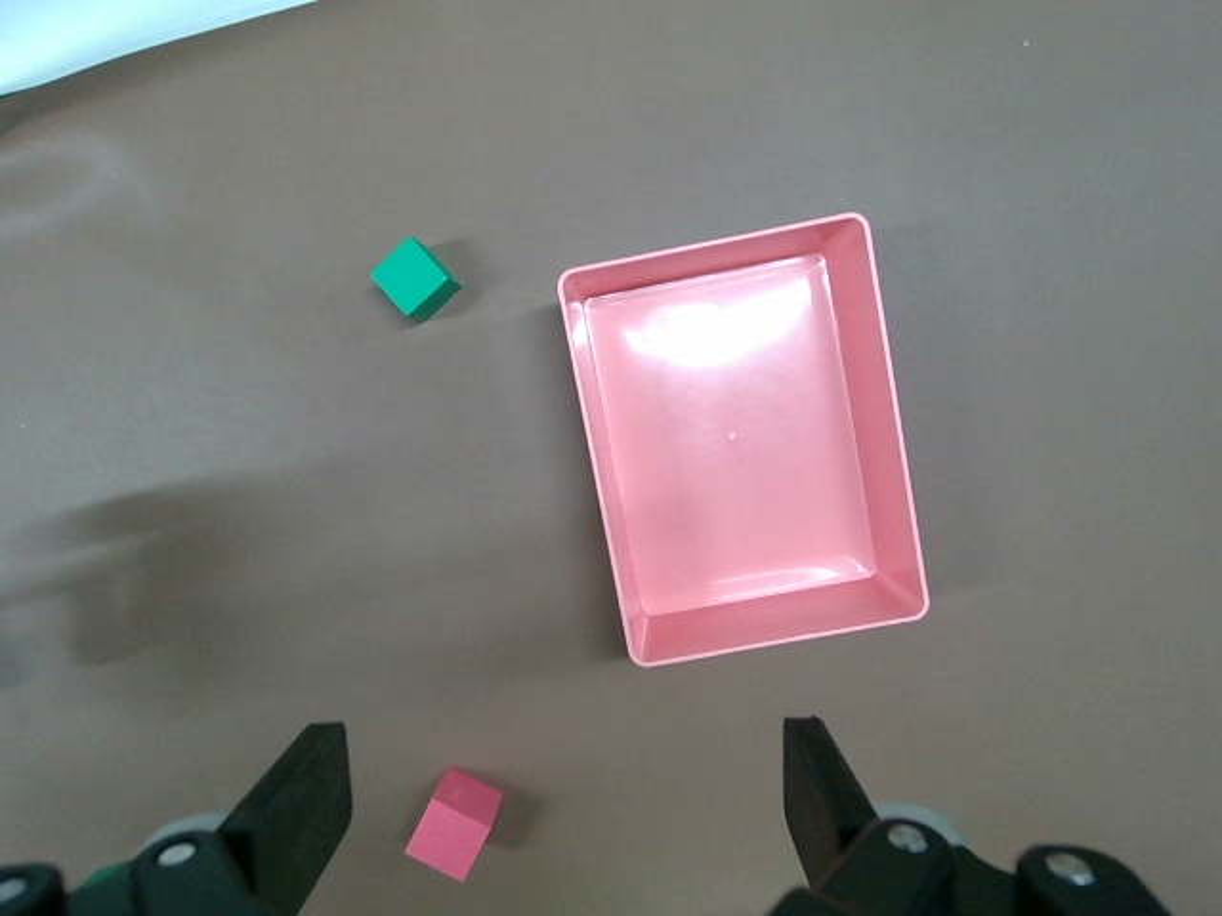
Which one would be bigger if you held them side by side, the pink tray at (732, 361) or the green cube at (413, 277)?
pink tray
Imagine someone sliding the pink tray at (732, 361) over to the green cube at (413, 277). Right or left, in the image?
left
